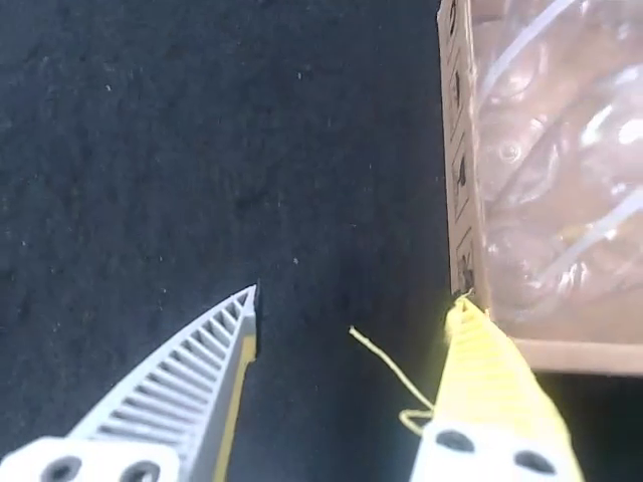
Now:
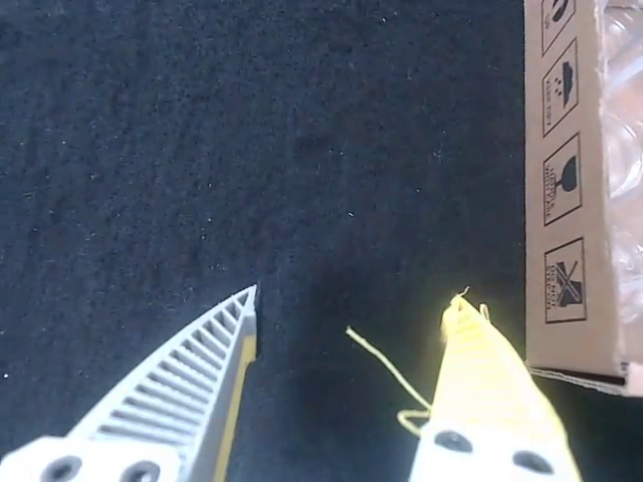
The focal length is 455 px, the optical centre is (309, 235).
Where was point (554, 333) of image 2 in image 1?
hidden
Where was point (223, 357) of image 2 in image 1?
on the gripper
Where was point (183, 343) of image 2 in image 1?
on the gripper
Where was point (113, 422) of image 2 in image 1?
on the gripper
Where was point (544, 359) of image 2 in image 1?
hidden
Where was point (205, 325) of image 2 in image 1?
on the gripper
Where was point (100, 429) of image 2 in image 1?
on the gripper
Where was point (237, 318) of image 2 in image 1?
on the gripper
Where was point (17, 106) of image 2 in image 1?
out of view
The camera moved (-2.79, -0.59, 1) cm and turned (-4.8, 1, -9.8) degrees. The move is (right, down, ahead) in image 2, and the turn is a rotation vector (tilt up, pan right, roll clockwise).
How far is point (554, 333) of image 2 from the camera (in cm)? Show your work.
In image 1: hidden, so can't triangulate
Depth by eye ≈ 13.4 cm
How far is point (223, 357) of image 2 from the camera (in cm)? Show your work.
In image 1: it moves with the camera, so can't triangulate
Depth by eye ≈ 10.2 cm
